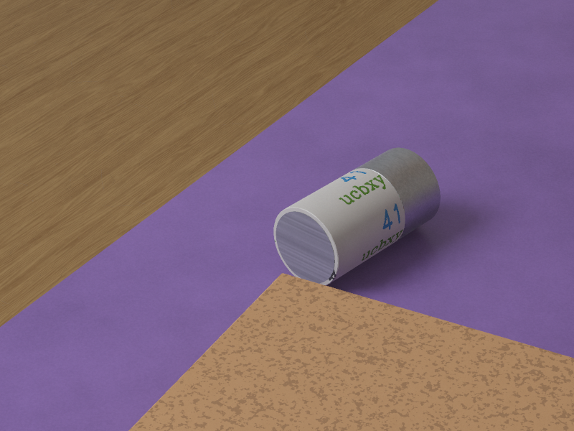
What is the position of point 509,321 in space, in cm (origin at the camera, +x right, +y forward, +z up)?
(6.5, 42.6, -3.1)

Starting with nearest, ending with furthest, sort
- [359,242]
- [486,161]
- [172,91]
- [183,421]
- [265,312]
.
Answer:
[183,421] → [265,312] → [359,242] → [486,161] → [172,91]

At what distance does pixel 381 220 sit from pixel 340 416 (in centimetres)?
10.1

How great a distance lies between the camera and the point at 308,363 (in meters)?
0.371

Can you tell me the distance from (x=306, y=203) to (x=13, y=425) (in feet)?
0.356

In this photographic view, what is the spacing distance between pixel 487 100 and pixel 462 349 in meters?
0.191

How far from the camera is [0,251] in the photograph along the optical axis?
1750mm

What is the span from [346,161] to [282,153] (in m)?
0.023

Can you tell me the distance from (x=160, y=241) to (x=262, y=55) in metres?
1.773

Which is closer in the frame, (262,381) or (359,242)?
(262,381)

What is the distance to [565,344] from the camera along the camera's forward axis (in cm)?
41.7

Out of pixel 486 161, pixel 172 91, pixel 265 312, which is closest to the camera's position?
pixel 265 312

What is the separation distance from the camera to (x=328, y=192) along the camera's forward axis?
0.439 meters

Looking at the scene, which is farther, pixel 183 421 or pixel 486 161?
pixel 486 161

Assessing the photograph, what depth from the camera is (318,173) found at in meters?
0.501

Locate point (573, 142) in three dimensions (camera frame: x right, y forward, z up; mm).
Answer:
(102, 520, 26)

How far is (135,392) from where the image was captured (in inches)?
15.69

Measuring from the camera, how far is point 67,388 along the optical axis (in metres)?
0.400

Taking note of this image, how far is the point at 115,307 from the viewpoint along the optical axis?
433 mm

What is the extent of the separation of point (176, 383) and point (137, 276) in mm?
89

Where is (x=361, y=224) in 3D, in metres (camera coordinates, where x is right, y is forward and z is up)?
(0.022, 0.435, -0.003)

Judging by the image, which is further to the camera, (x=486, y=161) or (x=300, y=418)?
(x=486, y=161)

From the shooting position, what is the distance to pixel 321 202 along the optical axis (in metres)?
0.434
